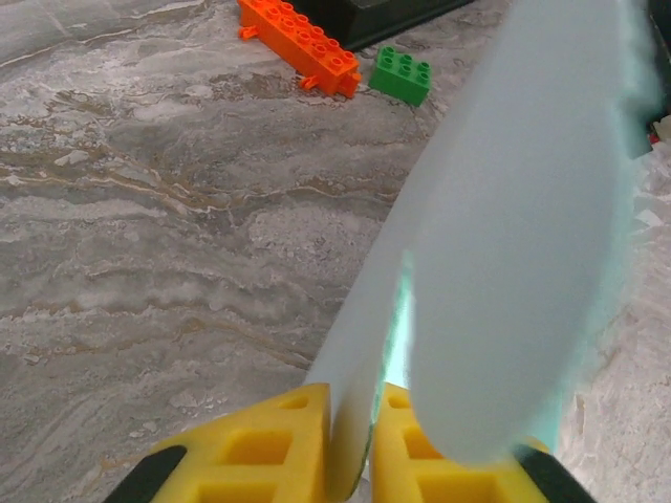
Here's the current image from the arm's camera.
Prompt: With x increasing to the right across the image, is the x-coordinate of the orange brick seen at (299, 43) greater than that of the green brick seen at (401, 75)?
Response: no

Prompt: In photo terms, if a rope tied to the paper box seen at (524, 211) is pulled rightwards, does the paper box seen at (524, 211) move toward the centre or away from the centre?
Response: away from the centre

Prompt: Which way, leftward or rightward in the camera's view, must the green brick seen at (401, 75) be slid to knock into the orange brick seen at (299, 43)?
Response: leftward

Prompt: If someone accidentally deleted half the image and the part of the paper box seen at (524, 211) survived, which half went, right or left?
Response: left

